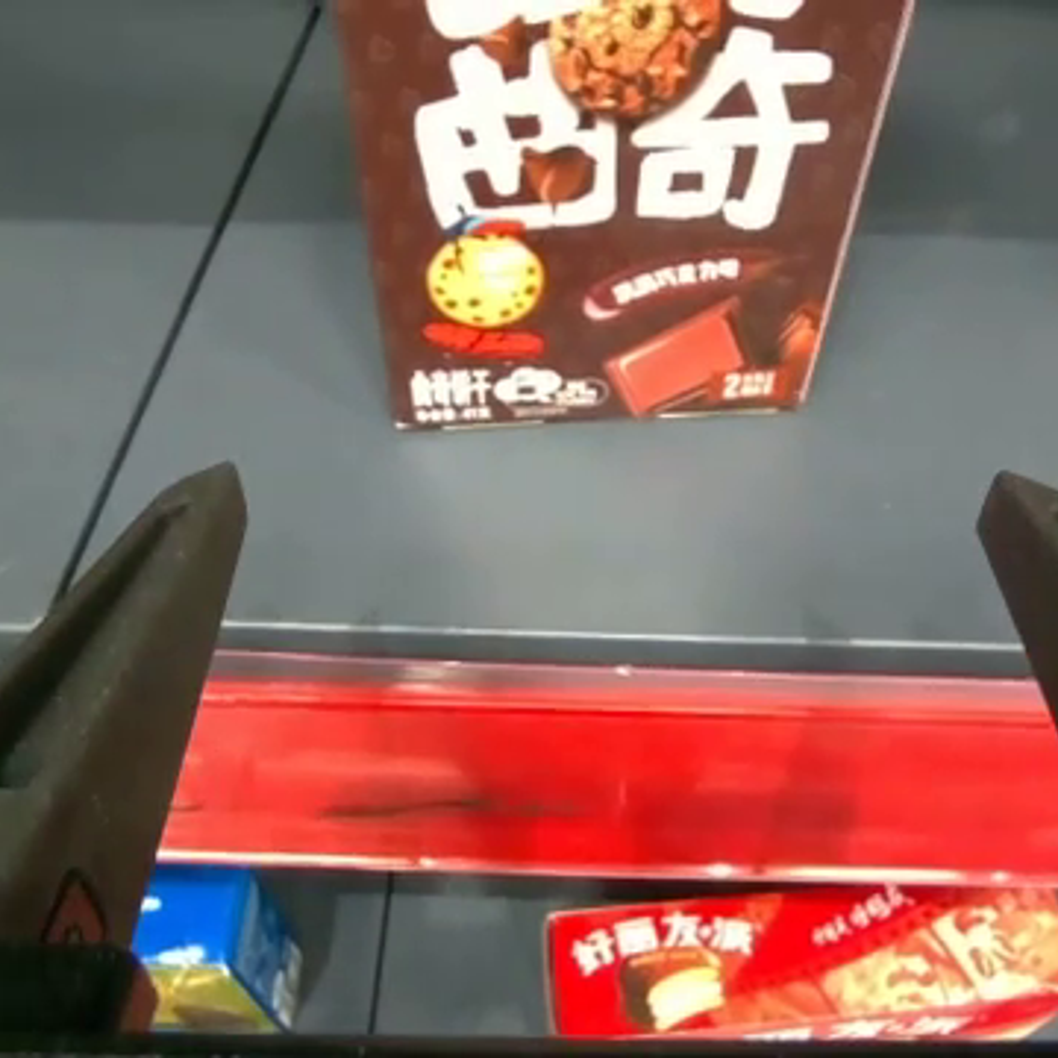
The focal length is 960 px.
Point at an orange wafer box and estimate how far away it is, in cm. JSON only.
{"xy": [886, 959], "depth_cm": 43.6}
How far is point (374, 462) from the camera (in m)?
0.208
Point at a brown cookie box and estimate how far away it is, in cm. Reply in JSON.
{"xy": [677, 195], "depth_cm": 17.4}
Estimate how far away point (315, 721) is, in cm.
17.7
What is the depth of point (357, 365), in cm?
22.8
